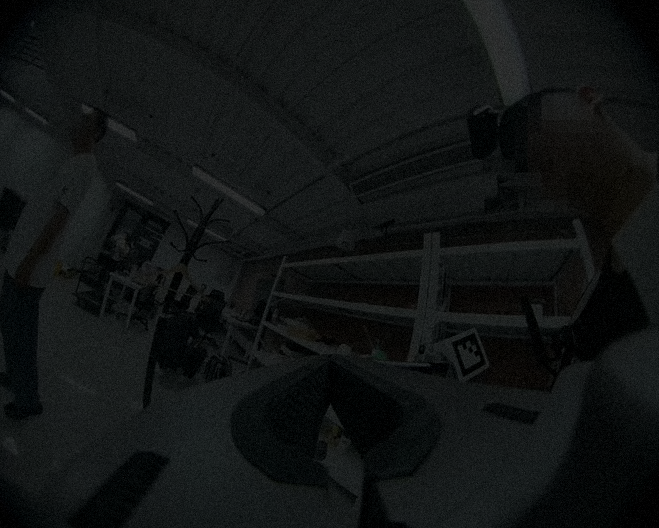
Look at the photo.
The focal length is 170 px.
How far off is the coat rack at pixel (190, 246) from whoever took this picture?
2.7 feet.
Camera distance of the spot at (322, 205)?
Around 8.6 feet.
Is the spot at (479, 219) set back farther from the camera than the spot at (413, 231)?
no
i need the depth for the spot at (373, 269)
It's 5.5 feet away.
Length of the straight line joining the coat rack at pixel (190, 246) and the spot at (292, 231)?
Roughly 9.6 feet in a straight line.
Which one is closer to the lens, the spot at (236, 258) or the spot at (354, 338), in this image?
The spot at (354, 338) is nearer.
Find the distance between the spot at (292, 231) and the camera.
That's 12.1 feet.
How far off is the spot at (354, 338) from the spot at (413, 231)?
4.8 feet or so.
